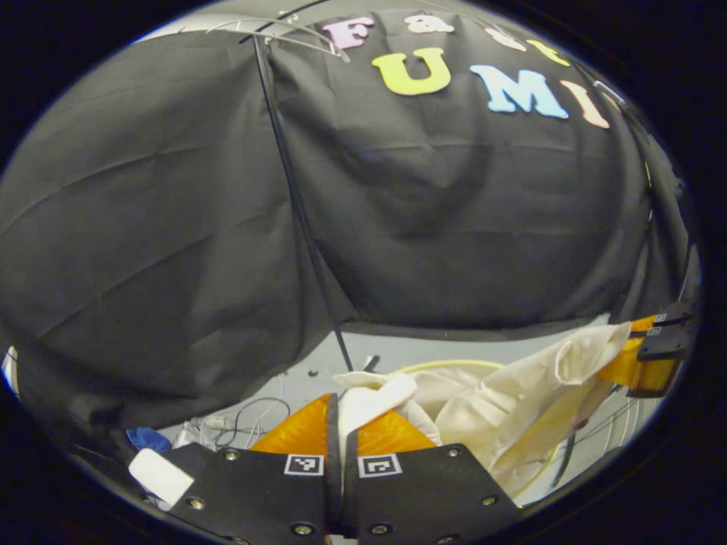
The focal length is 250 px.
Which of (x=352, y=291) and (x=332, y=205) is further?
(x=352, y=291)

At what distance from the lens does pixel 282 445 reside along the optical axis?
2.98 inches

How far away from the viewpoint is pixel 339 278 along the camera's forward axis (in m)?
1.06

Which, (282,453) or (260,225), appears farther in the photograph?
(260,225)

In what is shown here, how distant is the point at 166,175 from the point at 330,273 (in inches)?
31.51

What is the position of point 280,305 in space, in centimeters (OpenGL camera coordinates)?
(-32.3, -14.7, -89.9)

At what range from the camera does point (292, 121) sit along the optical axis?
2.557 feet

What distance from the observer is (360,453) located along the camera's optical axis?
76 mm

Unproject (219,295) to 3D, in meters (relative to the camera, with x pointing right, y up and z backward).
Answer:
(-0.480, -0.087, -0.709)

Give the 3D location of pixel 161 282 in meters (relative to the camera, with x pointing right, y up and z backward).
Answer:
(-0.606, -0.032, -0.545)

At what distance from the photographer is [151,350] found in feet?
1.66

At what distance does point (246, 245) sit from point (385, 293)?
23.82 inches

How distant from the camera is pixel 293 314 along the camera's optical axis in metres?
0.94

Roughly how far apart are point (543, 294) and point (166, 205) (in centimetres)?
138.9

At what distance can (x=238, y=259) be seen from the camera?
76.8 cm

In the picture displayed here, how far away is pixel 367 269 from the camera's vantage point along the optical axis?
0.99 meters

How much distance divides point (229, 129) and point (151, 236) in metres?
0.53

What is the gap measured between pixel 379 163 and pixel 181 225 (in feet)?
2.34

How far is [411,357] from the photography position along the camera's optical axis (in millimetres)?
863

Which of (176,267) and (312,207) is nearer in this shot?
(176,267)

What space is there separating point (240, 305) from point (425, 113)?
102.2cm

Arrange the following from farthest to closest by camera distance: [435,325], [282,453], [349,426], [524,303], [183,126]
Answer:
[435,325]
[524,303]
[183,126]
[349,426]
[282,453]

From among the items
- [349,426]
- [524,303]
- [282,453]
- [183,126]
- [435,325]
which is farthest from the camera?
[435,325]
